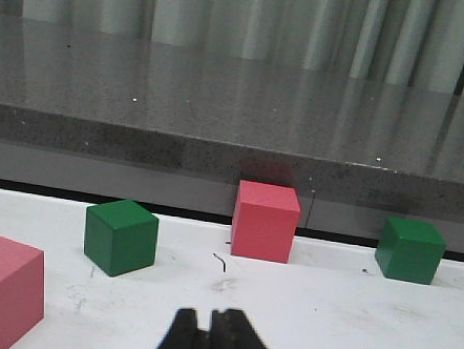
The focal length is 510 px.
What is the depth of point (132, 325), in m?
0.40
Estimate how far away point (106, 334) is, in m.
0.39
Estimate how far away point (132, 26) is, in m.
1.12
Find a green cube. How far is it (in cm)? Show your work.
Location: (121, 230)
Edge pixels: (85, 238), (156, 238)
Span in pixels = 156 − 85 = 71 px
Physical span ≈ 6.4 cm
Distance from the camera = focal length × physical span ÷ span in pixels = 510 × 6.4 ÷ 71 = 46.0 cm
